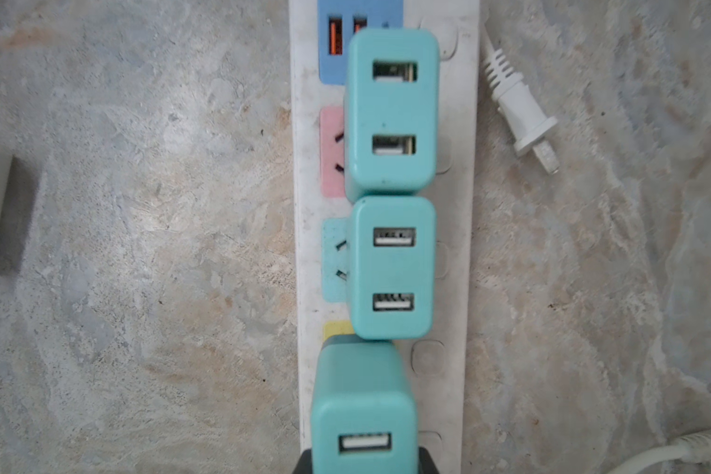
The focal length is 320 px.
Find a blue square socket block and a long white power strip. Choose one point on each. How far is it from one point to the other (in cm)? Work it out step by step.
Blue square socket block: at (362, 404), depth: about 7.5 cm
Long white power strip: at (440, 7), depth: about 14.1 cm
Offset in the image plane: about 14.6 cm
Depth offset = 14.1 - 7.5 = 6.6 cm
Total distance = sqrt(offset in the image plane^2 + depth offset^2) = sqrt(14.6^2 + 6.6^2) = 16.0 cm
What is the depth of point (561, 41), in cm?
17.4
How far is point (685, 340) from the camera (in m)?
0.199
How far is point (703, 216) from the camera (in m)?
0.192
